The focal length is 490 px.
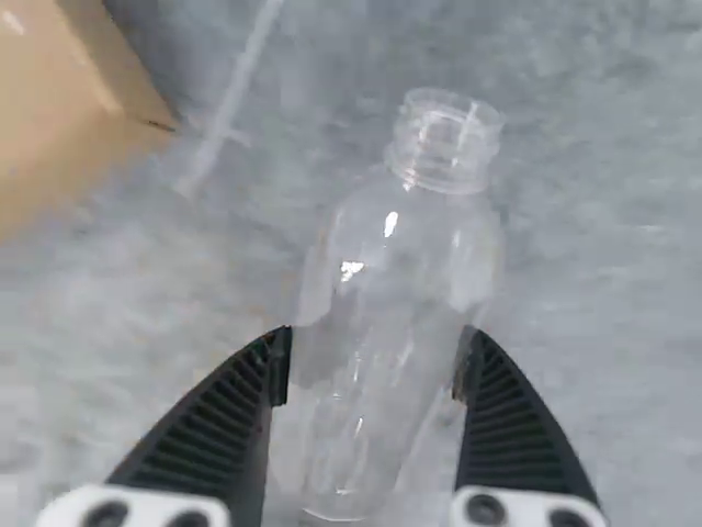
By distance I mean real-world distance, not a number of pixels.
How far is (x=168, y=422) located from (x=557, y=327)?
18.7 cm

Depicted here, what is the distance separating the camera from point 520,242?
22.3 centimetres

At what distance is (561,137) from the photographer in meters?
0.21

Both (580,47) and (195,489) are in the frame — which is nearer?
(195,489)

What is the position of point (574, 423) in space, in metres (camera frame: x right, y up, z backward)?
(0.102, -0.076, -0.237)

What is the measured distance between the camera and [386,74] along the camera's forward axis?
0.692 ft

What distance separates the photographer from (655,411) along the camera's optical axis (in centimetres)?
23.4

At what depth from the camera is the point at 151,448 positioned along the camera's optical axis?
8.6 centimetres

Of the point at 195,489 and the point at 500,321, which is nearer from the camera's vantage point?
the point at 195,489

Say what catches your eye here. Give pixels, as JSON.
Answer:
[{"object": "open bottle", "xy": [408, 235]}, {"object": "box", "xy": [49, 92]}]

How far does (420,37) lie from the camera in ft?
0.68

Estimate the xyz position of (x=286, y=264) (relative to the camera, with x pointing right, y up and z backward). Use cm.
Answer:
(-3.4, 0.0, -22.7)

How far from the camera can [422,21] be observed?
207mm

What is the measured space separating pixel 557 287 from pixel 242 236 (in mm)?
145

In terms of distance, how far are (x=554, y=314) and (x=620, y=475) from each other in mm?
88

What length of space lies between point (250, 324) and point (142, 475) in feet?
0.50

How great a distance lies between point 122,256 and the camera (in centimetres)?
22.9
